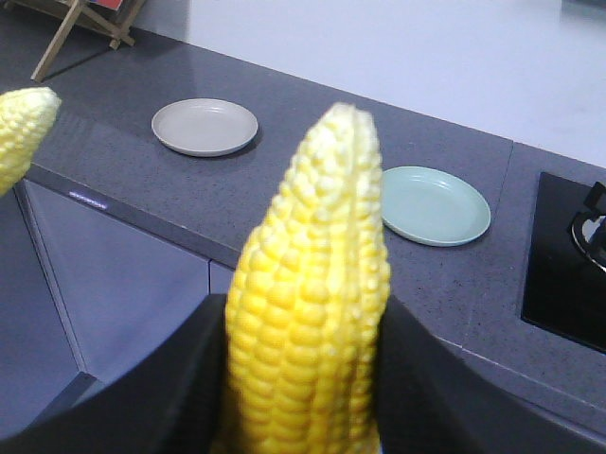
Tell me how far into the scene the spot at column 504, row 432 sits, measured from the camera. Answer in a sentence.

The range from the camera to the spot at column 504, row 432 is 6.5 centimetres.

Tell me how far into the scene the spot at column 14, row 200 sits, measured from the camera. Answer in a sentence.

The range from the camera to the spot at column 14, row 200 is 88.8 centimetres.

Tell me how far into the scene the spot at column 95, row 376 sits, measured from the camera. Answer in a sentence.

The range from the camera to the spot at column 95, row 376 is 122.9 centimetres.

